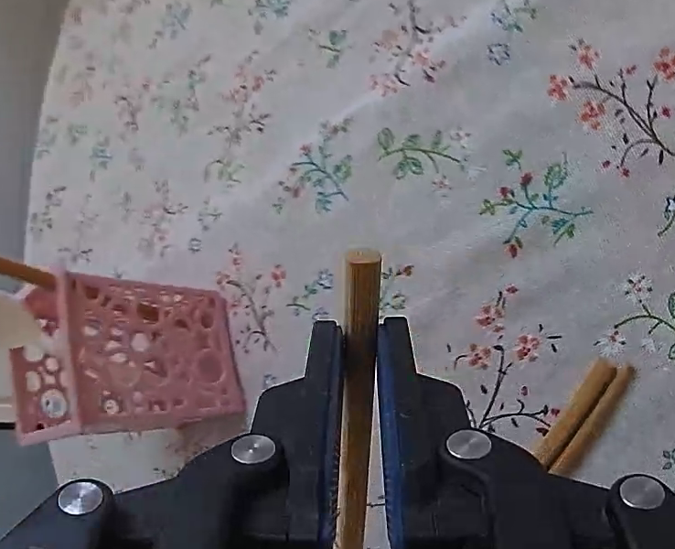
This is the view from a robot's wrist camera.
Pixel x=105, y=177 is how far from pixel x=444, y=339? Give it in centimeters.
The distance is about 32 cm.
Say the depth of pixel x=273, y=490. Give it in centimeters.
Its depth is about 8 cm.
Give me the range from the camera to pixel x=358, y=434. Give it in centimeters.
I'd say 13 cm.
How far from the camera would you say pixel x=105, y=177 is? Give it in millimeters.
Approximately 419 mm.
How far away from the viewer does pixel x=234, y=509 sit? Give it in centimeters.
It's 7 cm away.
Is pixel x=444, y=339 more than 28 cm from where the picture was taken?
no
